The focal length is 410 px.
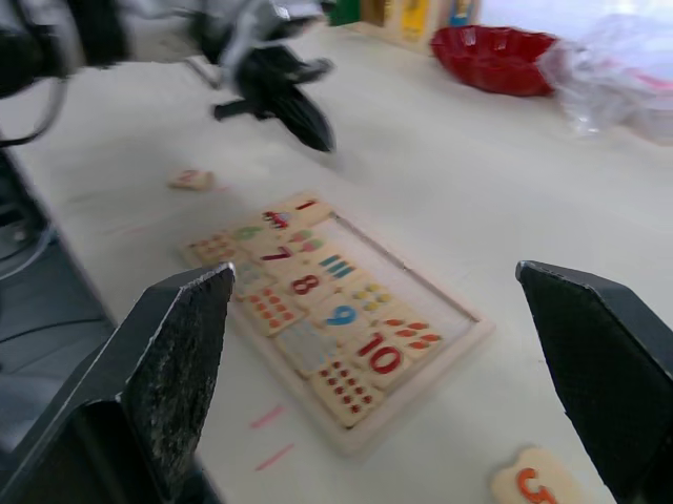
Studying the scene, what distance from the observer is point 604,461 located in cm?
7.1

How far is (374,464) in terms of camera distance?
20.0 cm

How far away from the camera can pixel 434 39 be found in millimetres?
614

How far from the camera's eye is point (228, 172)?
0.394 m

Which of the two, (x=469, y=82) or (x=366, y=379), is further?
(x=469, y=82)

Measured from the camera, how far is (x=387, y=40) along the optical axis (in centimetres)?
71.9

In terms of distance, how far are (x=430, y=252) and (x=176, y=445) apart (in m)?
0.270

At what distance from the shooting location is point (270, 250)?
307 millimetres

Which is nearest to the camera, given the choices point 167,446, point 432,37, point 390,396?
point 167,446

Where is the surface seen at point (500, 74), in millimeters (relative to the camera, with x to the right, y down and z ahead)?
(207, -222, 514)

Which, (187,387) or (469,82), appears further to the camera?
(469,82)

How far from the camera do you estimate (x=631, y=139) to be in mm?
463

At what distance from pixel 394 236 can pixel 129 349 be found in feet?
0.920

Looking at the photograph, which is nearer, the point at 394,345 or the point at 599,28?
the point at 394,345

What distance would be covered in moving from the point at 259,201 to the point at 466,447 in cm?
25.0

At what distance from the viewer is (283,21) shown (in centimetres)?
32.0

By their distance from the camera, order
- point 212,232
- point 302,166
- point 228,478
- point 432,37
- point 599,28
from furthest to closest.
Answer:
1. point 432,37
2. point 599,28
3. point 302,166
4. point 212,232
5. point 228,478

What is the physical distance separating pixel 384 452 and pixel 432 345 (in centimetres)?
7.1

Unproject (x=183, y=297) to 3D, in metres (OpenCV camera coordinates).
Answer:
(-0.028, 0.009, 0.075)

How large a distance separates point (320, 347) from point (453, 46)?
571 mm

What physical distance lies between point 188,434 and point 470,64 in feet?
1.866

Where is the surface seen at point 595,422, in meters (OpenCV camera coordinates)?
(0.046, 0.031, 0.072)

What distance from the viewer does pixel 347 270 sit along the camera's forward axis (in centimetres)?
29.4
